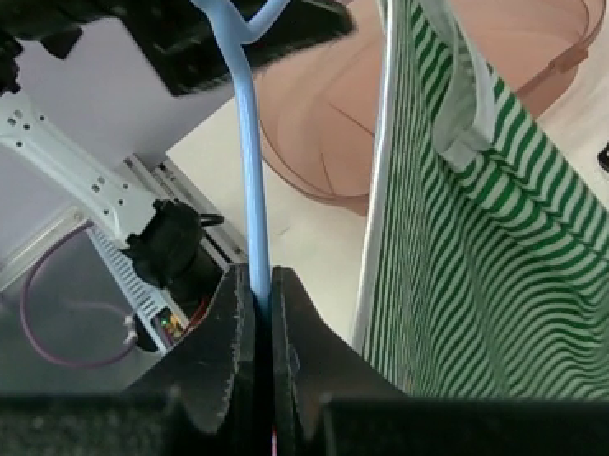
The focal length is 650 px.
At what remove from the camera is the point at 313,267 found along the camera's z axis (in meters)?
0.77

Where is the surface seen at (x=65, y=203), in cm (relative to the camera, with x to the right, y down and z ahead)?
(-36.6, -3.8, 96.5)

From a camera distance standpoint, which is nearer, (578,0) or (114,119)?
(578,0)

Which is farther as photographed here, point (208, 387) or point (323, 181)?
point (323, 181)

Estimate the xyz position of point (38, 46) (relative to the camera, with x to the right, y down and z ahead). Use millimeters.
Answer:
(-352, -239, 821)

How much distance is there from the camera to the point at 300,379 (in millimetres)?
85

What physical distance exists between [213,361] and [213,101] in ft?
3.19

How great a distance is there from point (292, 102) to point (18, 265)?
47.3 centimetres

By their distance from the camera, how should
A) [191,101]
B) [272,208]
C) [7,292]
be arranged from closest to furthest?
[272,208]
[7,292]
[191,101]

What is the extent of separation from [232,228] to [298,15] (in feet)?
1.96

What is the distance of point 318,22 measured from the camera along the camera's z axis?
0.859 ft

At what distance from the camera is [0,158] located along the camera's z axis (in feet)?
2.85

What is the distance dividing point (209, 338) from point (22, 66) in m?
0.84

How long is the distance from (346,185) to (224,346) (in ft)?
2.33

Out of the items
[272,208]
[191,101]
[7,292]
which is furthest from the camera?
[191,101]

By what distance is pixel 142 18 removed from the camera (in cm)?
26.2

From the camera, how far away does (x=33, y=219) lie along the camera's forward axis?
0.95m

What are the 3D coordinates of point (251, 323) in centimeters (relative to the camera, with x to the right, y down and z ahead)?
(-0.9, 1.6, 10.8)

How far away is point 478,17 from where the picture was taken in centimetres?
87.4

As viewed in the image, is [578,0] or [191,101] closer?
[578,0]

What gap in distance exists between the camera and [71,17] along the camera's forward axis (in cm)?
32.1

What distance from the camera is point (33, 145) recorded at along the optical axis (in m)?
0.62

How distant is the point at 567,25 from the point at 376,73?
10.08 inches
